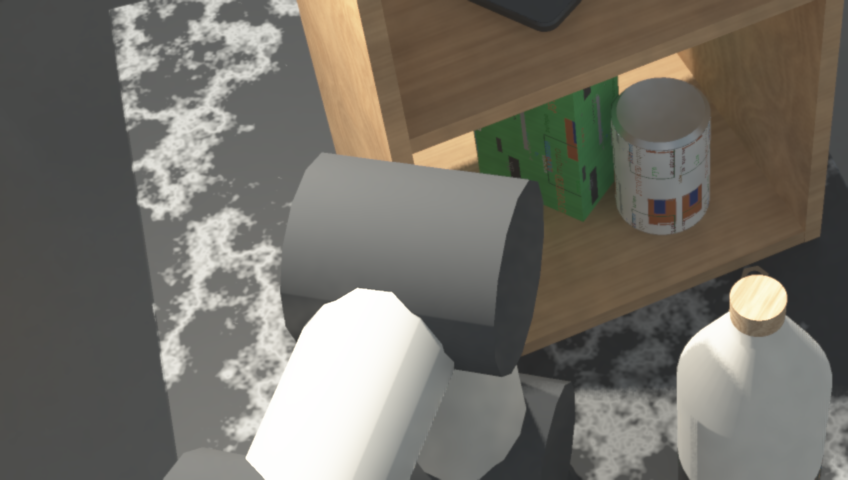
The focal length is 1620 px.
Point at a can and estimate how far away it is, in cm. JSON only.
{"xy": [661, 155], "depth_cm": 120.1}
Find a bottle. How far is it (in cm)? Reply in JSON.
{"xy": [752, 393], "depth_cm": 89.7}
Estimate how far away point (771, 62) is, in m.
1.202
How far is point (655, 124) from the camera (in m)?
1.207
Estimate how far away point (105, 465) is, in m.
2.292
